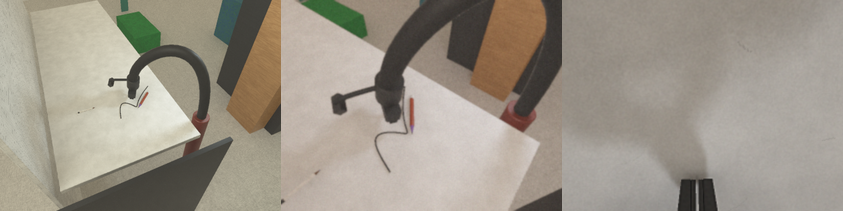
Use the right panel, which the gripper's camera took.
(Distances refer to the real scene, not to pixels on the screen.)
[request] Distance of the point at x=825, y=49 relative to the point at x=644, y=89? A rough figure will do.
[reply] Just about 69mm.
[request] How far away from the viewer does the point at x=726, y=0 sit? A rough figure will do.
[reply] Around 110mm.
[request] In this picture, how far from the camera is the point at x=720, y=177? A rough figure will do.
[reply] Looks like 150mm.
[request] how far is it the point at x=648, y=24 to the point at x=720, y=177
A rough figure will do.
[reply] It's about 75mm.
[request] Estimate the camera's range to the point at x=708, y=21. A rough figure will do.
[reply] Somewhere near 112mm.
[request] Which one's nearer, the point at x=789, y=109 or the point at x=644, y=89?
[reply] It's the point at x=644, y=89.
[request] How much is the distance from the point at x=789, y=109 to the point at x=708, y=21? A rough figure will do.
[reply] 52mm or so.
